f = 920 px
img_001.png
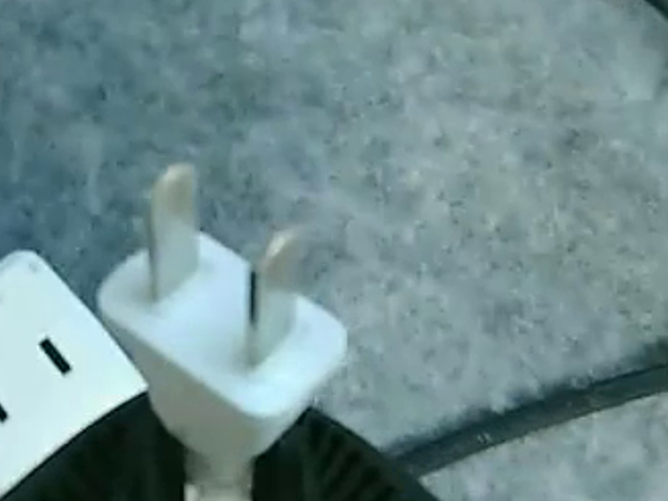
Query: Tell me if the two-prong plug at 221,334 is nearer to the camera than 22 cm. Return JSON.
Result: {"value": true}
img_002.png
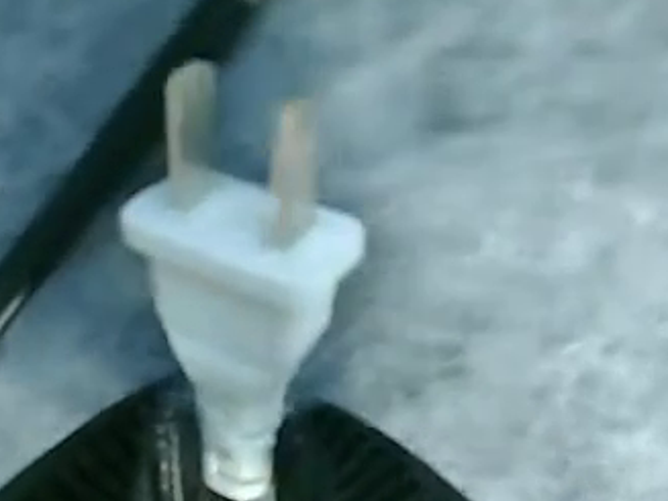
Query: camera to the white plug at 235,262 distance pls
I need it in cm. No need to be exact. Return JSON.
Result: {"value_cm": 10}
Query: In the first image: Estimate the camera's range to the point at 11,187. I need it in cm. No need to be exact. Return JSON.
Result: {"value_cm": 19}
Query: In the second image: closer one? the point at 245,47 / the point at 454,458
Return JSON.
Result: {"value": "point at 245,47"}
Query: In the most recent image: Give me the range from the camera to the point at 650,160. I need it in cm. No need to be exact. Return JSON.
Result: {"value_cm": 12}
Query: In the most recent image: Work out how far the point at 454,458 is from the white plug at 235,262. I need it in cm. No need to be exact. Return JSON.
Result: {"value_cm": 6}
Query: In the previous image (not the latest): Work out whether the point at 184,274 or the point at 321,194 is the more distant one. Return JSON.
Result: {"value": "point at 321,194"}
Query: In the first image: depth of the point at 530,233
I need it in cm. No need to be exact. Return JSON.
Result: {"value_cm": 21}
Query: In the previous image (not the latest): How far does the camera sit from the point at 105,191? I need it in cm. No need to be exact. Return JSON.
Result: {"value_cm": 19}
